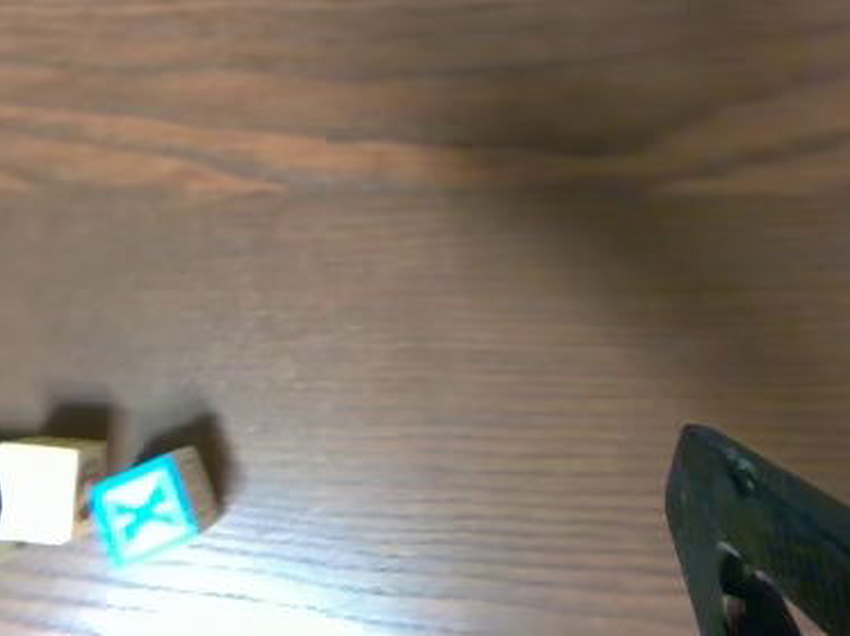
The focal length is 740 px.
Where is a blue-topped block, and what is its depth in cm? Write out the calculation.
Location: (156, 509)
Opposite edges: (98, 530), (208, 486)
Size in pixels = √((208 - 98)² + (530 - 486)²) = 118 px
Actual size ≈ 3.9 cm
Depth = focal length · actual size / size in pixels = 740 · 3.9 / 118 = 24.5 cm
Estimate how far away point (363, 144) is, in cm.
29.4
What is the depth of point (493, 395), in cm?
26.9
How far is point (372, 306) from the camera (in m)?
0.28
